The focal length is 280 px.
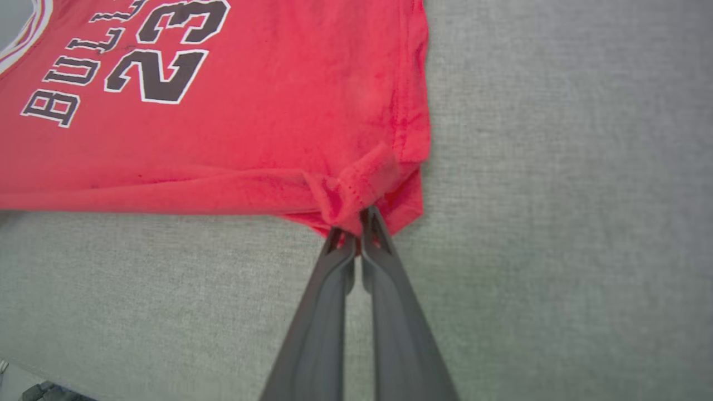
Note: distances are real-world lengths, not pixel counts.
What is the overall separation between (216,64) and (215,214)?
0.323 feet

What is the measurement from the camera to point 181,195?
5.64 inches

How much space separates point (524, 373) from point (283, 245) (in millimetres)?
122

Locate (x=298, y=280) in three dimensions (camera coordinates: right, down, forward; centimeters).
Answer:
(-2.8, 4.1, 13.5)

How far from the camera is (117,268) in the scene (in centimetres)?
15.9

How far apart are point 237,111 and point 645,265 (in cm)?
21.4

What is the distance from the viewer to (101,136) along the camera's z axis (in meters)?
0.176

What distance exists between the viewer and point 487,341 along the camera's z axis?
0.116 m

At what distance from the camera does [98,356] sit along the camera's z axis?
0.152 metres

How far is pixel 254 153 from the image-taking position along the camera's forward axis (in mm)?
149

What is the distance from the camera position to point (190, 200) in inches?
5.62

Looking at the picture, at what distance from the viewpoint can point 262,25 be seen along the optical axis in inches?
6.85

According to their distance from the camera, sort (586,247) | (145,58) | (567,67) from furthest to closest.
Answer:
(145,58) → (567,67) → (586,247)

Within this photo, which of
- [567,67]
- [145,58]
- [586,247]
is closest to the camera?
[586,247]

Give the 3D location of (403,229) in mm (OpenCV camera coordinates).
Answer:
(23, 15, 131)

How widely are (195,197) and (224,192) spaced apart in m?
0.017

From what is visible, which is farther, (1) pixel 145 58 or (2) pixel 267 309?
(1) pixel 145 58

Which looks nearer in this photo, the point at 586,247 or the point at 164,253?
the point at 586,247

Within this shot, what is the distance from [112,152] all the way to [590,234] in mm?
266

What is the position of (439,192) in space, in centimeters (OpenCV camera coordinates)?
(4.1, -0.3, 13.1)

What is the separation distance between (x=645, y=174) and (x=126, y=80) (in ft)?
1.014

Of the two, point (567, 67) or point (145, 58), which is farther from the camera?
point (145, 58)

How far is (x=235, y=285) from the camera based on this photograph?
0.464 feet
